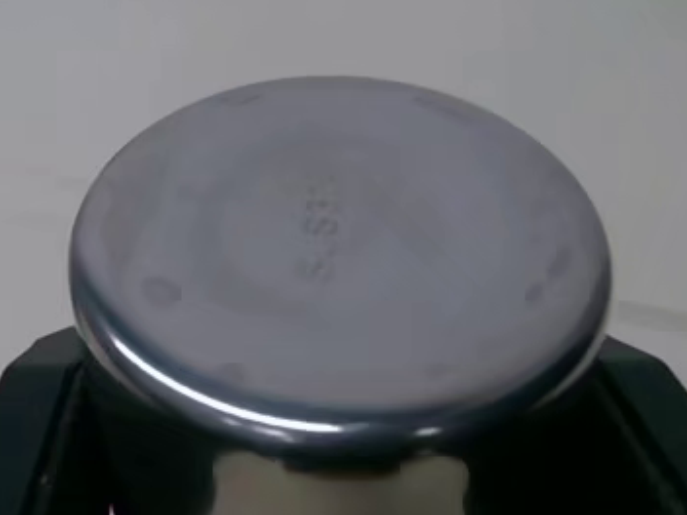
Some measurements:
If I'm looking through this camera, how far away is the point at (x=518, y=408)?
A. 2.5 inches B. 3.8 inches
A.
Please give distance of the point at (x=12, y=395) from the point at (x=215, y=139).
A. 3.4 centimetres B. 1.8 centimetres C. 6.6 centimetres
A.
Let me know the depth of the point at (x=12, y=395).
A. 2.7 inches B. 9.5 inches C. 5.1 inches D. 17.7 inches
A.
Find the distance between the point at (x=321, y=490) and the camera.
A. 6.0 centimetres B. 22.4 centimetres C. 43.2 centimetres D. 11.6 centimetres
A.
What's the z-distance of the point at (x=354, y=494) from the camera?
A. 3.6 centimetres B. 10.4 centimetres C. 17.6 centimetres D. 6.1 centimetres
D.
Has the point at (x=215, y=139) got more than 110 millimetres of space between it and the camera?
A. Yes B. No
B.
